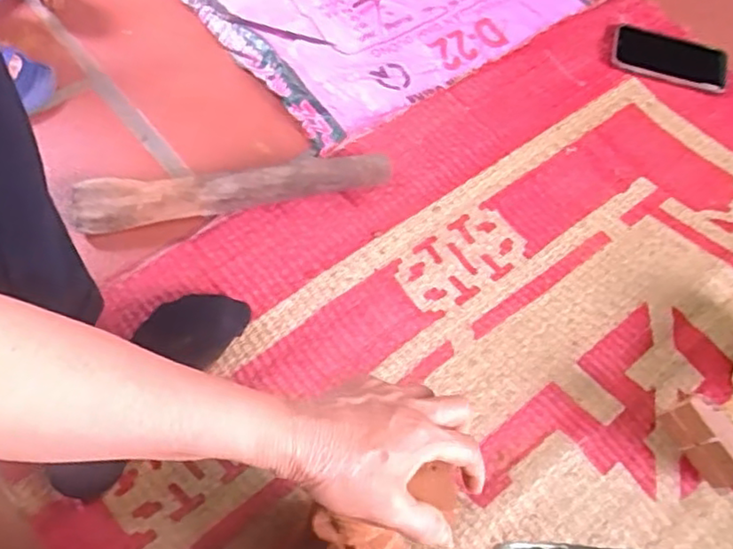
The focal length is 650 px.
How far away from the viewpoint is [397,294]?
659 millimetres

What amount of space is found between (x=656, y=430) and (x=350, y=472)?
1.185ft

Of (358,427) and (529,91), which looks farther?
(529,91)

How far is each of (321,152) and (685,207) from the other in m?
0.414

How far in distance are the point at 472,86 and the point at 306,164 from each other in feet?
0.789

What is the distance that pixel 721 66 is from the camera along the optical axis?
79.9cm

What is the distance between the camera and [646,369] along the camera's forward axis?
0.627 m

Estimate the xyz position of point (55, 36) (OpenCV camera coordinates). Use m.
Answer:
(-0.383, -0.293, 0.808)

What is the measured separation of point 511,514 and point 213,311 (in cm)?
32.3

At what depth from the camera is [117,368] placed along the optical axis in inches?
13.20

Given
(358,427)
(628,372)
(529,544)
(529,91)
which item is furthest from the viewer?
(529,91)

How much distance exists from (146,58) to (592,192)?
1.839 ft

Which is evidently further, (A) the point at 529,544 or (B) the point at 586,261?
(B) the point at 586,261

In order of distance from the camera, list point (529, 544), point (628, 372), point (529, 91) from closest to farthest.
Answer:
point (529, 544) < point (628, 372) < point (529, 91)

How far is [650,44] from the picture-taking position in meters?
0.816

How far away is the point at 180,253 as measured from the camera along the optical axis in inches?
26.51

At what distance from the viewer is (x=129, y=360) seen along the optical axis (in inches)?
13.56

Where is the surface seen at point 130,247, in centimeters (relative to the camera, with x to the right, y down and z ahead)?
(-24.7, -2.9, 68.5)

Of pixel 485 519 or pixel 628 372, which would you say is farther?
pixel 628 372

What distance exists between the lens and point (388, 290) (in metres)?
0.659

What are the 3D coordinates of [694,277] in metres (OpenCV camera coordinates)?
(0.345, 0.003, 0.672)

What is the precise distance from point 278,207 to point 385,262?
0.135 metres

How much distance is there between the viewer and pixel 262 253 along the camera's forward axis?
681mm
